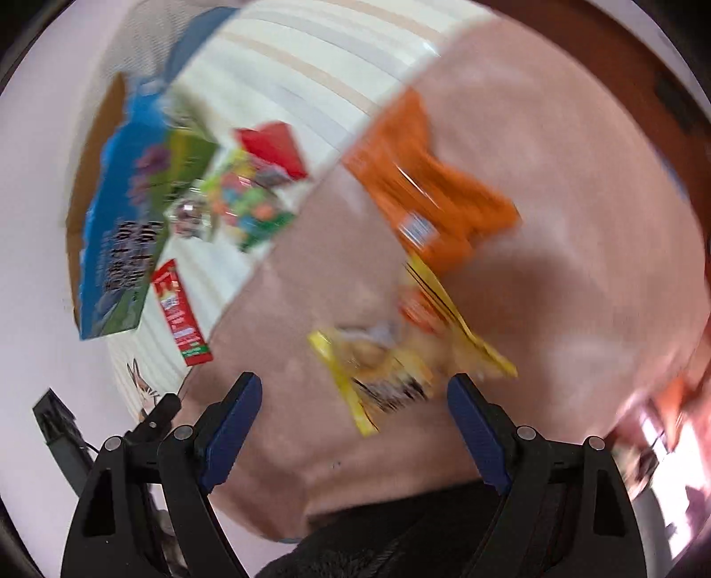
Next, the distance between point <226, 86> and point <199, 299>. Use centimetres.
Approx. 27.6cm
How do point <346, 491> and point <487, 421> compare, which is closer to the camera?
Point <487, 421>
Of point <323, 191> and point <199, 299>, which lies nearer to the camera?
Point <323, 191>
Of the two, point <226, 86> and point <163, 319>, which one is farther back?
Point <163, 319>
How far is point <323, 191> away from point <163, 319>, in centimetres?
Approx. 28.9cm
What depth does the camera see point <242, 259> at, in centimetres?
Approx. 25.5cm
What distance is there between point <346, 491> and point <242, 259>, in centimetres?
Approx. 26.2cm
